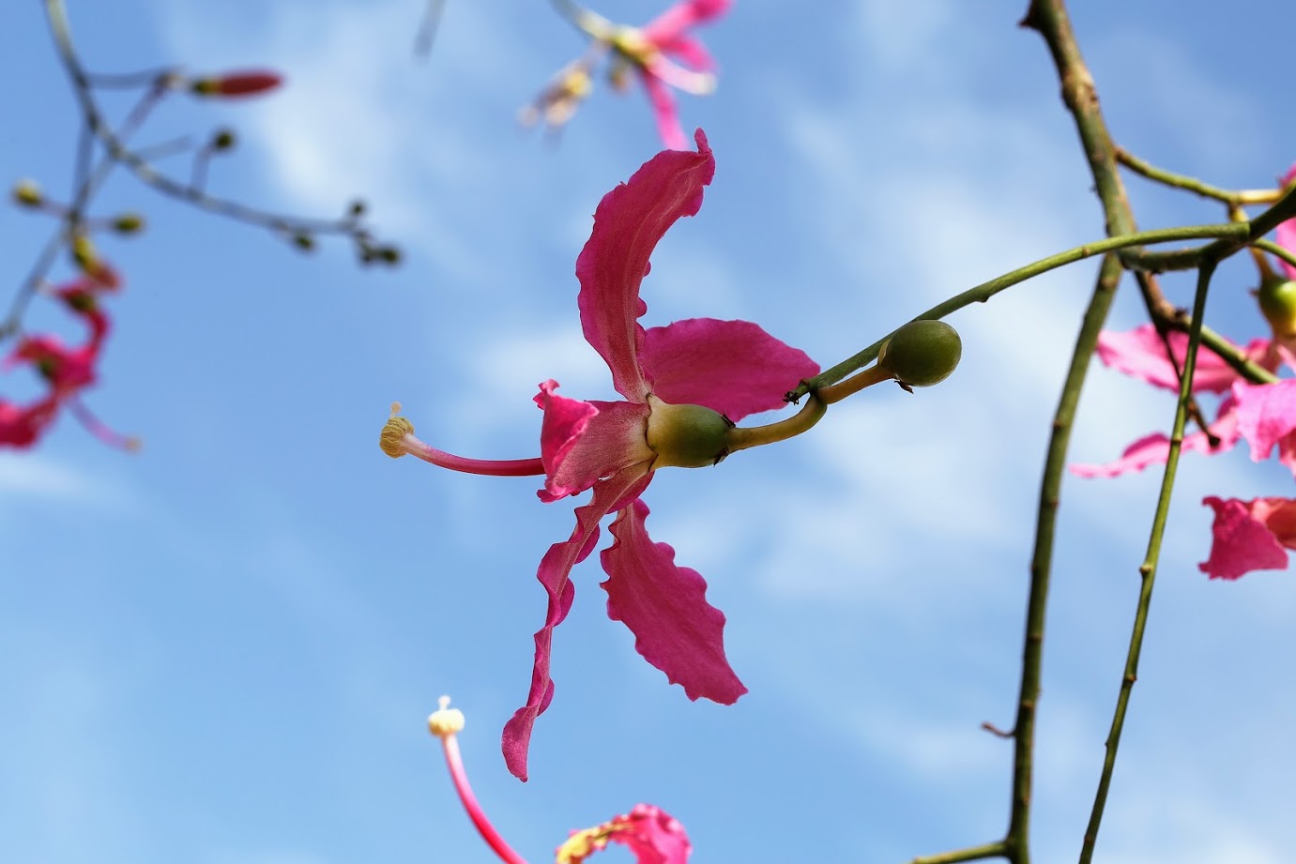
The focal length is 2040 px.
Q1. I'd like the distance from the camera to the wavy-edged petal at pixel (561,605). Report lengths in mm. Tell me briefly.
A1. Approximately 414 millimetres.

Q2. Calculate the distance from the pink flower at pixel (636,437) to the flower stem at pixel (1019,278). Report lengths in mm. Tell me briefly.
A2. Best guess: 83 millimetres.

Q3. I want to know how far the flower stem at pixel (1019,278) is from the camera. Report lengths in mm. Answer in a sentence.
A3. The camera is 384 millimetres from the flower stem at pixel (1019,278).

